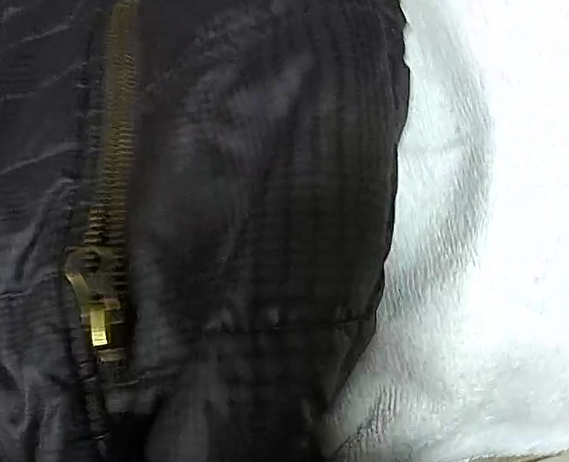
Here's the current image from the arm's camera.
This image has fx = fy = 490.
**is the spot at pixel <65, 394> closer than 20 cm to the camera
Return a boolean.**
true

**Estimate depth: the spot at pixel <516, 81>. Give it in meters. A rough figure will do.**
about 0.12 m

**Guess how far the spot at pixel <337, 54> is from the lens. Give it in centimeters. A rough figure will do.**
about 12 cm

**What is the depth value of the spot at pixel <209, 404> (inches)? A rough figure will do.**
about 4 in

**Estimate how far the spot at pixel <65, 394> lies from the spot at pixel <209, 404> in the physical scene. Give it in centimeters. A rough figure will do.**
about 4 cm

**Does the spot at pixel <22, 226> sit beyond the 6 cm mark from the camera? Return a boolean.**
true

